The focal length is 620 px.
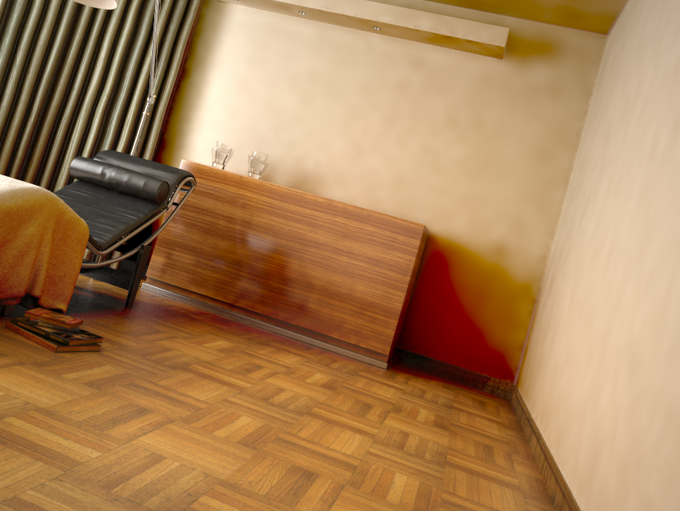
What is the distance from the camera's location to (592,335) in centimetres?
223

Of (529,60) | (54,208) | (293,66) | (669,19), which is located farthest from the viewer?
(293,66)

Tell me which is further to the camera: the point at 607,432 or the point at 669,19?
the point at 669,19

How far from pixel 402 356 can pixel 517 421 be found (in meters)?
0.98

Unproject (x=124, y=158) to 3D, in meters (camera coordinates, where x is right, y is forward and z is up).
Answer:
(-1.25, 3.58, 0.56)

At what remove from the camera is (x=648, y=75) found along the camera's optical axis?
241 centimetres

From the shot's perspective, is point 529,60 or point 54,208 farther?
point 529,60

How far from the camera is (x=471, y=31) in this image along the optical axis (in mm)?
3986

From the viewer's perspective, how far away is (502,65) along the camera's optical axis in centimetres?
417

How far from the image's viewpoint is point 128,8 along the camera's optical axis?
4.21 meters

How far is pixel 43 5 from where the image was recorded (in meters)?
3.90

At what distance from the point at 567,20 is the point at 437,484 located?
324cm

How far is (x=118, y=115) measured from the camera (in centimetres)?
425

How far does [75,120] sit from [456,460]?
3367mm

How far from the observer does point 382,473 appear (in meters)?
1.93

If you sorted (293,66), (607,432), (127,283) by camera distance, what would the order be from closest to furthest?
(607,432)
(127,283)
(293,66)

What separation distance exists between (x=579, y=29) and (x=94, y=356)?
359cm

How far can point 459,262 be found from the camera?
416 cm

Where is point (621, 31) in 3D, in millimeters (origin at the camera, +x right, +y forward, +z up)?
(1613, 3466, 1277)

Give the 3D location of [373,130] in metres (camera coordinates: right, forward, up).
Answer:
(0.24, 4.32, 0.88)

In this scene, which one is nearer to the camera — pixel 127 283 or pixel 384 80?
pixel 127 283

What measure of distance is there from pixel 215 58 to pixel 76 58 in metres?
0.98

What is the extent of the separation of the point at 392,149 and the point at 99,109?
204 centimetres
